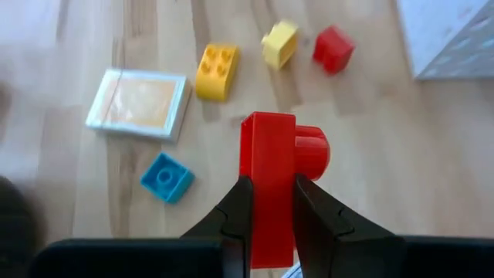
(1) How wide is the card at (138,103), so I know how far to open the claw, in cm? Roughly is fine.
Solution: About 9 cm.
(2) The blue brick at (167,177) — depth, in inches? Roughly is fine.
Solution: I'd say 9 in.
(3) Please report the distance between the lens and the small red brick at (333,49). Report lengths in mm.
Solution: Estimated at 231 mm.
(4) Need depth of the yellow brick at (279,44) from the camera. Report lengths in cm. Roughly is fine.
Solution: The camera is 24 cm from the yellow brick at (279,44).
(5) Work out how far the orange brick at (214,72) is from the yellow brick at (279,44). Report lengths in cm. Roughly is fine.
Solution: My estimate is 7 cm.
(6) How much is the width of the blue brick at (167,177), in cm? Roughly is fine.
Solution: 4 cm or so.
